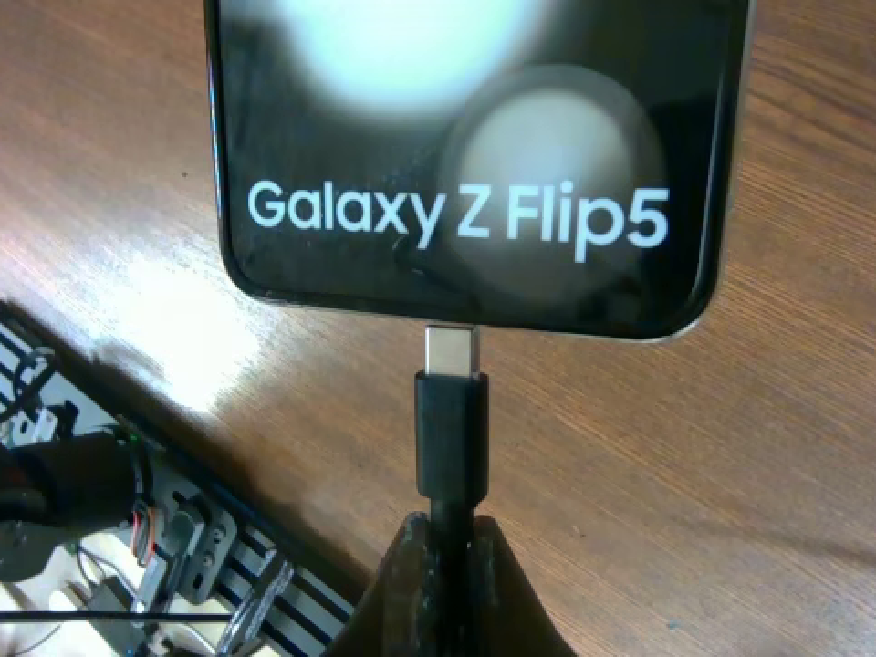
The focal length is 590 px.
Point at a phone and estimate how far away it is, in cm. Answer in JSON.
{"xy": [475, 145], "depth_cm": 7.3}
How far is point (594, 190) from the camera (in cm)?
7.0
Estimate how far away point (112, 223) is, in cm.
42.8
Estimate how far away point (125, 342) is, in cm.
42.5
